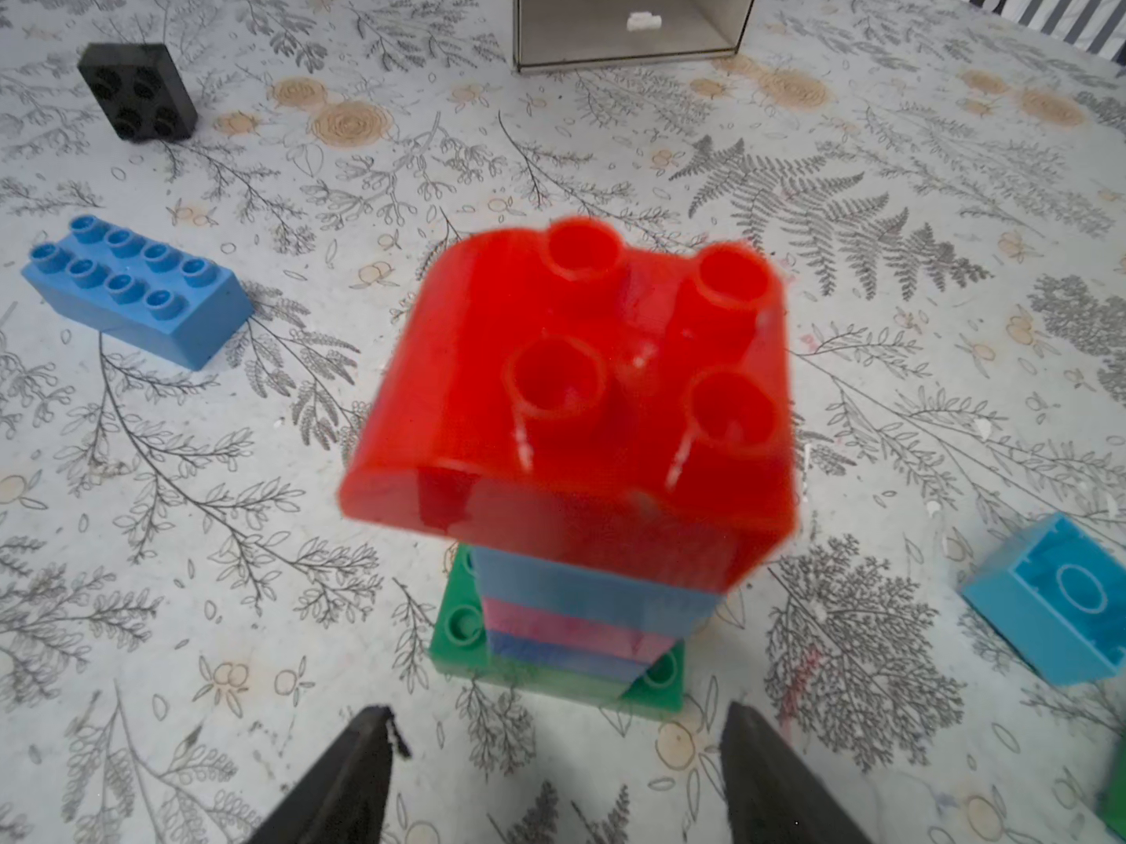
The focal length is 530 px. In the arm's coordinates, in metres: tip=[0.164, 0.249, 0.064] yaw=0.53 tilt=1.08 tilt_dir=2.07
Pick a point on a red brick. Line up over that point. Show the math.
Red brick: at (576, 387)
Going straight down, the gripper lands at: (546, 766)
Gap right in the image ≈ -0.004 m
Gap up in the image ≈ 0.020 m
Image right, in the arm's axes = (cos(yaw), sin(yaw)) = (cos(0.53), sin(0.53)) = (0.863, 0.506)
Image up, in the arm's axes = (-sin(yaw), cos(yaw)) = (-0.506, 0.863)
Move = gap right × image right + gap up × image up = -0.004 × (0.863, 0.506) + 0.020 × (-0.506, 0.863) = (-0.014, 0.015) m
Target = tip + move = (0.164, 0.249) + (-0.014, 0.015) = (0.150, 0.264) m
Distance to move = √((-0.014)² + 0.015²) = 0.021 m
Lined up before the move (within 0.02 m)? 0.021 ≥ 0.02, so no
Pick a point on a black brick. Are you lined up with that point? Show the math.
Black brick: at (140, 91)
Going straight down, the gripper lands at: (546, 766)
Gap right in the image ≈ -0.192 m
Gap up in the image ≈ 0.241 m
Image right, in the arm's axes = (cos(yaw), sin(yaw)) = (cos(0.53), sin(0.53)) = (0.863, 0.506)
Image up, in the arm's axes = (-sin(yaw), cos(yaw)) = (-0.506, 0.863)
Move = gap right × image right + gap up × image up = -0.192 × (0.863, 0.506) + 0.241 × (-0.506, 0.863) = (-0.288, 0.111) m
Target = tip + move = (0.164, 0.249) + (-0.288, 0.111) = (-0.124, 0.360) m
Distance to move = √((-0.288)² + 0.111²) = 0.309 m
Lined up (within 0.02 m)? 0.309 ≥ 0.02, so no
